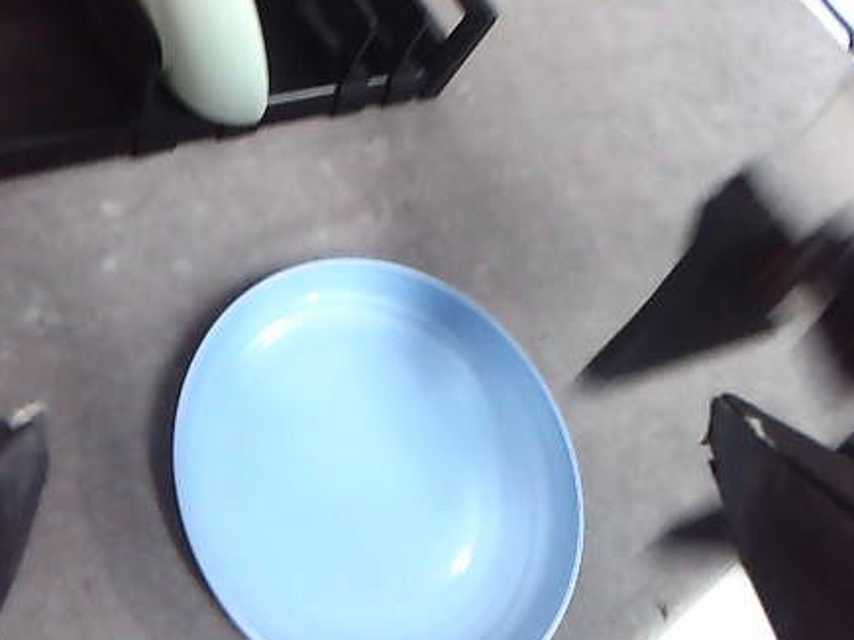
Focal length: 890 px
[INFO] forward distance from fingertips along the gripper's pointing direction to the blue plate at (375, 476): 0.24 m
